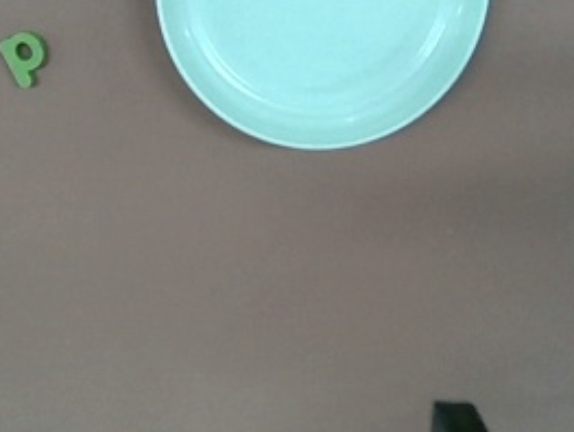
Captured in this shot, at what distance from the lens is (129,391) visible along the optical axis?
61.3cm

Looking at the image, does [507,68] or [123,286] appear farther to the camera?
[123,286]

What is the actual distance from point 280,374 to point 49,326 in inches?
6.51

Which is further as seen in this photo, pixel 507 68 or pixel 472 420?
pixel 507 68

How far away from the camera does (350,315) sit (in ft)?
1.975

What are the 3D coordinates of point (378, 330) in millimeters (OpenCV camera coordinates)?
(63, 79, 608)

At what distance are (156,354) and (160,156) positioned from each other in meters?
0.146

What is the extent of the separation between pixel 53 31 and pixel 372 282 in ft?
0.889

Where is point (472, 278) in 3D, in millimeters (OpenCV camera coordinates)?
(127, 41, 598)

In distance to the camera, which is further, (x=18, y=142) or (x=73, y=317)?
(x=73, y=317)

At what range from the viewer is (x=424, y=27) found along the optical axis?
520 mm

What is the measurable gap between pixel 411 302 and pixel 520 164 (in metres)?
0.121

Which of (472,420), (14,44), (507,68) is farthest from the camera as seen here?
(507,68)

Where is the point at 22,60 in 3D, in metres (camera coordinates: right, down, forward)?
(-0.164, -0.097, 0.511)

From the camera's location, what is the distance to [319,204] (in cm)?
56.8

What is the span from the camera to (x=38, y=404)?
2.005 feet

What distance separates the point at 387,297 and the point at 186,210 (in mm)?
152

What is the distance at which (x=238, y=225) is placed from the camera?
0.570m

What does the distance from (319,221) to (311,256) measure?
2.6 cm

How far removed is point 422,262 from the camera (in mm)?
590

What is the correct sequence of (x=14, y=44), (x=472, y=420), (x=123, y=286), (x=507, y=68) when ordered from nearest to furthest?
1. (x=472, y=420)
2. (x=14, y=44)
3. (x=507, y=68)
4. (x=123, y=286)

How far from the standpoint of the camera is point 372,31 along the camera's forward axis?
0.522 meters

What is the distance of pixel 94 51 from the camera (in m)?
0.517
